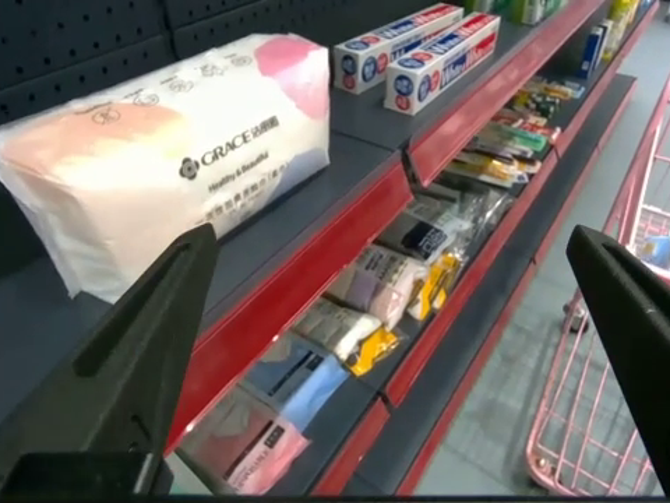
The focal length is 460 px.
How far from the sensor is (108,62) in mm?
506

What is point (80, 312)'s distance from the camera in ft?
0.984

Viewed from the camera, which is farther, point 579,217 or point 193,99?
point 579,217

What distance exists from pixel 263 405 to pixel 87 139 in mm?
492

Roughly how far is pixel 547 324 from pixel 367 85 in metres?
1.157

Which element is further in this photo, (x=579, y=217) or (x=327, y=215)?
(x=579, y=217)

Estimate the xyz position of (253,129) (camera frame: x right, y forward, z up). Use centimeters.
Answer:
(-5.1, 29.2, 7.6)

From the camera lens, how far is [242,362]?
297 millimetres

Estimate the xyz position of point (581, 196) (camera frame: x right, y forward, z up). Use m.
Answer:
(1.014, 1.844, 0.227)

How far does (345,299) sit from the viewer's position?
0.805m

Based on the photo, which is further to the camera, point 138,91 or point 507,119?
point 507,119

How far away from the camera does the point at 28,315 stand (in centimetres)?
30.7

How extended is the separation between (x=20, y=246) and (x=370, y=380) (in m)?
0.507

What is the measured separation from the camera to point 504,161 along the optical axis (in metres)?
1.090

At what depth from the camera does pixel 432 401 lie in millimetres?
1095

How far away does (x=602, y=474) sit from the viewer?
1.043 m

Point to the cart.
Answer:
(641, 154)

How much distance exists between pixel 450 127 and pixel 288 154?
0.703ft
